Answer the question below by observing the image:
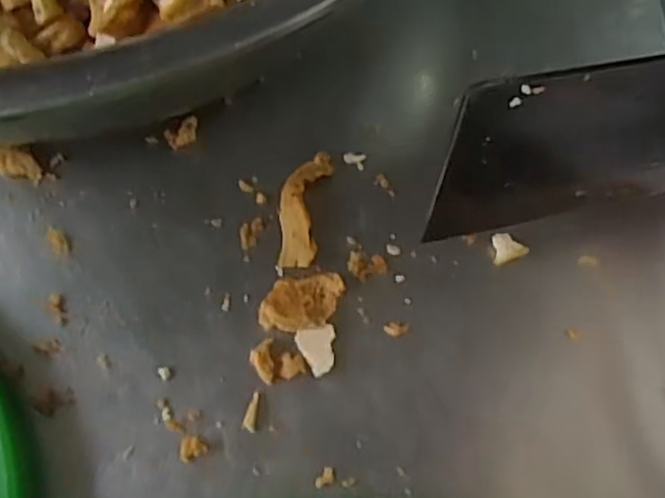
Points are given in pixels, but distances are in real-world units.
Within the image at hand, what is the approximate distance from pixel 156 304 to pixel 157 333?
0.059ft

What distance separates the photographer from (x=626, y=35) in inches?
20.35

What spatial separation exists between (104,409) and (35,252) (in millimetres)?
107

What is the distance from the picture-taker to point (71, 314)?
0.435m

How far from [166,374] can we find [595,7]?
1.277 feet

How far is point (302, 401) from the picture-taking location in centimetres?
42.4

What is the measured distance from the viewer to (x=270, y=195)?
46.7cm

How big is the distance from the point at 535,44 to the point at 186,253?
285 millimetres

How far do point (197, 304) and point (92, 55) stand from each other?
7.54 inches

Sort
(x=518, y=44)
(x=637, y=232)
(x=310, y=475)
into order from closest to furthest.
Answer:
1. (x=310, y=475)
2. (x=637, y=232)
3. (x=518, y=44)

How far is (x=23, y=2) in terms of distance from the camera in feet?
1.253

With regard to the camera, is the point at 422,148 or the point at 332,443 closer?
the point at 332,443

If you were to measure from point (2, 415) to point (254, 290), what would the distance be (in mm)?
154

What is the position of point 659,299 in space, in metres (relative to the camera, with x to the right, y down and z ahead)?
(0.207, 0.032, 0.454)

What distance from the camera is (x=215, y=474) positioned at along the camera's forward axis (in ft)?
1.347

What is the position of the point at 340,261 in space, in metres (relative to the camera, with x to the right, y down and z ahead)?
(0.005, 0.008, 0.451)

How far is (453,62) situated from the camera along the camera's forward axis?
1.662 ft

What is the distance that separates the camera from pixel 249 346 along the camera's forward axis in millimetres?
434

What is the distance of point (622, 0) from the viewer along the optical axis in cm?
52.3

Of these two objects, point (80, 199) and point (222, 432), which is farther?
point (80, 199)

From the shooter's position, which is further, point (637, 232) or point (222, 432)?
point (637, 232)

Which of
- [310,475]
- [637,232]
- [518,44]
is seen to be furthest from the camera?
[518,44]

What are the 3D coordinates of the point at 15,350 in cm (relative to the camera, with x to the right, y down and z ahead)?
(-18.5, 5.9, 42.7)
